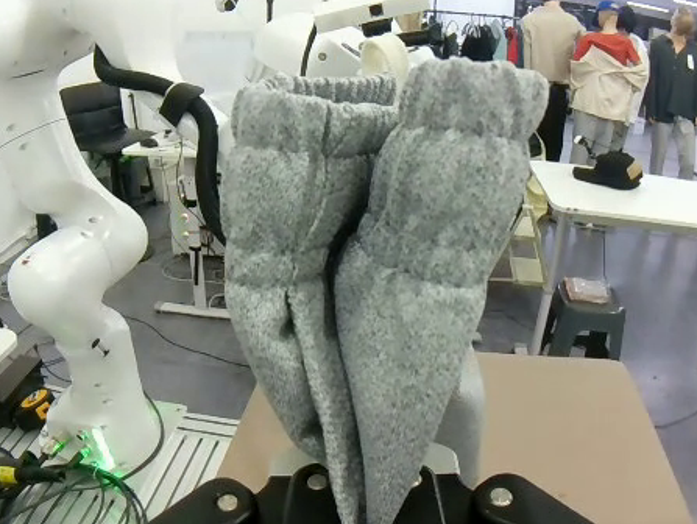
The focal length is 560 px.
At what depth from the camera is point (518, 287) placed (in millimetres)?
3101

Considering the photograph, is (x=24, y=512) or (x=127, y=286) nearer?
(x=24, y=512)

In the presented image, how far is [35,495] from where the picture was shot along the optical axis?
733mm

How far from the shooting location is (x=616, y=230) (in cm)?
391.4

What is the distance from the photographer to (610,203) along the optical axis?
172.2 centimetres

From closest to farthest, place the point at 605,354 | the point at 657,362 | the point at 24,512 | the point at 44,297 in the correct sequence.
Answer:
the point at 44,297 → the point at 24,512 → the point at 605,354 → the point at 657,362

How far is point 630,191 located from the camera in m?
1.872

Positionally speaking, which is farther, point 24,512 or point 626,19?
point 626,19

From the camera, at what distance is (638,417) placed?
2.451 ft

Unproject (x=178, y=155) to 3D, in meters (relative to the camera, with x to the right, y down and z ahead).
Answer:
(-0.727, -0.453, 2.313)

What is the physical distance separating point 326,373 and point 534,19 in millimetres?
4245

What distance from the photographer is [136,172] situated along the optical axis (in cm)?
381.3

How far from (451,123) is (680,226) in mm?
1859

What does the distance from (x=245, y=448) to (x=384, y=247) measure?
0.672 m

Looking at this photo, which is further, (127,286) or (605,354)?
(127,286)

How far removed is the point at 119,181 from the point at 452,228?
12.223 feet

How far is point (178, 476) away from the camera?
0.819 m

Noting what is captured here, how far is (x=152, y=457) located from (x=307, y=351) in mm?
868

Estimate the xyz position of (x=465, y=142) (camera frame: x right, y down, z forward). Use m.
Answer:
(0.017, -0.017, 0.080)

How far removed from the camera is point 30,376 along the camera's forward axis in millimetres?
936

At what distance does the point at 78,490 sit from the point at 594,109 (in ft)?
12.443

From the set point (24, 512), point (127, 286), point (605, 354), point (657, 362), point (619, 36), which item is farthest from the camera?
point (619, 36)

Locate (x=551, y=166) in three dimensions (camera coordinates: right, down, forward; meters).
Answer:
(0.800, -0.380, 2.120)
